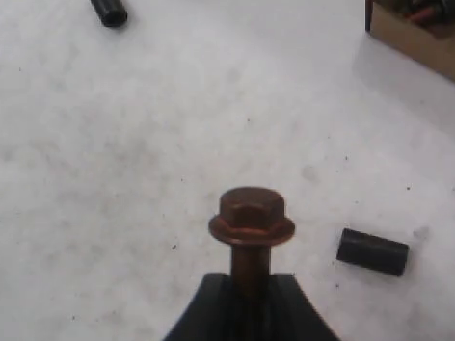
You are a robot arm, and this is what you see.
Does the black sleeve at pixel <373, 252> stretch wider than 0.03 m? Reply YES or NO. NO
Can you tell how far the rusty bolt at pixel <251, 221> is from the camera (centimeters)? 10.7 cm
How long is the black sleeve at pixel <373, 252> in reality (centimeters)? 3.3 cm
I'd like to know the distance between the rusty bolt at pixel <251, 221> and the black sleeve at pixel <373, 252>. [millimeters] 151 mm
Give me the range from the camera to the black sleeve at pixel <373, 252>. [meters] 0.241 m
